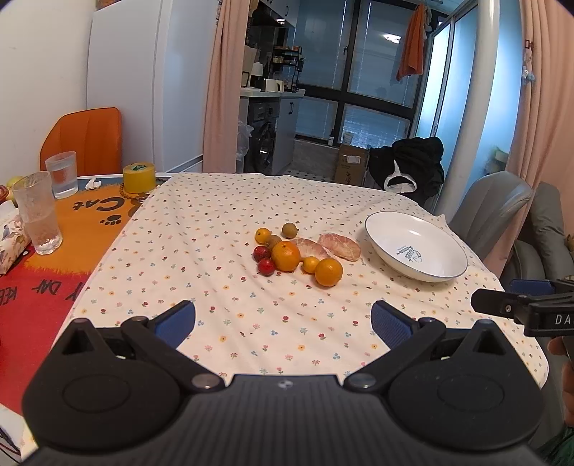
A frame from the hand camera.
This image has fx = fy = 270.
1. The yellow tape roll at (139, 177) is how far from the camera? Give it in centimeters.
about 52 cm
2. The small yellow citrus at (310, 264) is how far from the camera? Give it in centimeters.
about 38 cm
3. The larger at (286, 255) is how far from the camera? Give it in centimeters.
about 37 cm
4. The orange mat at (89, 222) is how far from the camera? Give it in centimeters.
about 42 cm
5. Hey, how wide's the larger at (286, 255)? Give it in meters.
about 0.04 m
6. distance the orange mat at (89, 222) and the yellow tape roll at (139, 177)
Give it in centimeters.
about 16 cm
